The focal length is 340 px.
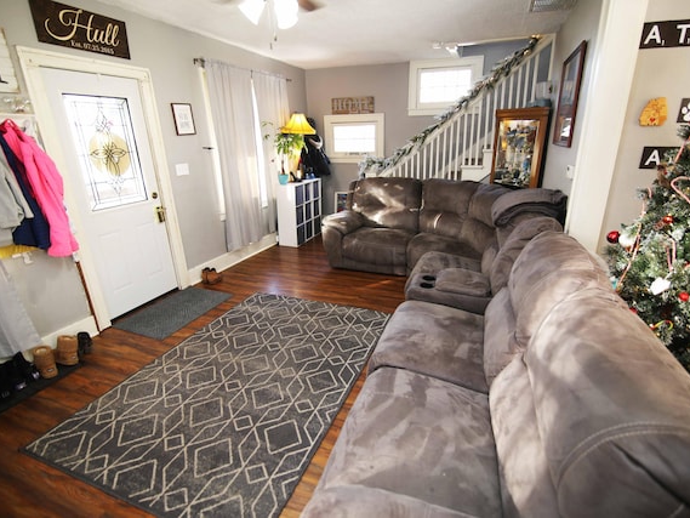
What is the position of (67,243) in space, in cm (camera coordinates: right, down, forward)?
(-199, -11, 253)

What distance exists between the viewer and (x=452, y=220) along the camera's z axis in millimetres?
3745

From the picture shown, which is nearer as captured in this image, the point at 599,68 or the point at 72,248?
the point at 599,68

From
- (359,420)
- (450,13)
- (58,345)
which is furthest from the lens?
(450,13)

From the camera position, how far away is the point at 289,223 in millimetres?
4937

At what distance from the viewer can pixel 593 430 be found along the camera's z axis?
664mm

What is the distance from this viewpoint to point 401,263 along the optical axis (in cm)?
375

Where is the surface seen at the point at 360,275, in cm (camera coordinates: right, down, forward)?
(19, 20, 393)

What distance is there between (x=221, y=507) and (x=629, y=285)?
2051mm

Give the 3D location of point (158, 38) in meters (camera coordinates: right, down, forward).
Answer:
(-1.69, -2.00, 3.16)

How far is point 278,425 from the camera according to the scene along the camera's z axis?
1914mm

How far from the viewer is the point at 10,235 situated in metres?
2.25

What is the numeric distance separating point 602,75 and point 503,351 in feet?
5.35

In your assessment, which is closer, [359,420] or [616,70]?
[359,420]

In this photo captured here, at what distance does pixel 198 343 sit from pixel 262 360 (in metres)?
0.60

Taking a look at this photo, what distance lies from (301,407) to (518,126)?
3101mm

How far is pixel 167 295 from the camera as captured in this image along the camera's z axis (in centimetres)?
354

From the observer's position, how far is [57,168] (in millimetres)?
2561

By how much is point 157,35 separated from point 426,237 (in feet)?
10.5

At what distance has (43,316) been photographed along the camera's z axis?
8.38ft

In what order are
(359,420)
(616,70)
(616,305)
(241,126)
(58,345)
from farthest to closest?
(241,126) > (58,345) > (616,70) > (359,420) > (616,305)

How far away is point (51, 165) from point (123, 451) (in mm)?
1977

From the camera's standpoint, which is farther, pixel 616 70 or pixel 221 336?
pixel 221 336
